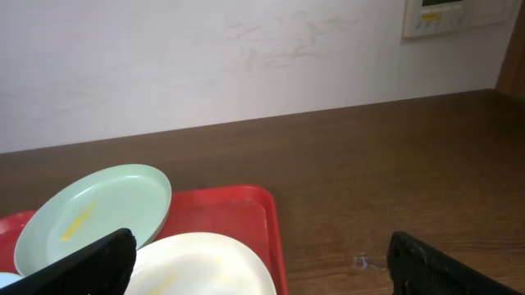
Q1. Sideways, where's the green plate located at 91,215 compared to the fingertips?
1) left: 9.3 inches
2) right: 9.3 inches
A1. 1)

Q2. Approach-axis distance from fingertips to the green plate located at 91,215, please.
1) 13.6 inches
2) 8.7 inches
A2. 2)

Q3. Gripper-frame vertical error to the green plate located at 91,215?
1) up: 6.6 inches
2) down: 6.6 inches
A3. 2)

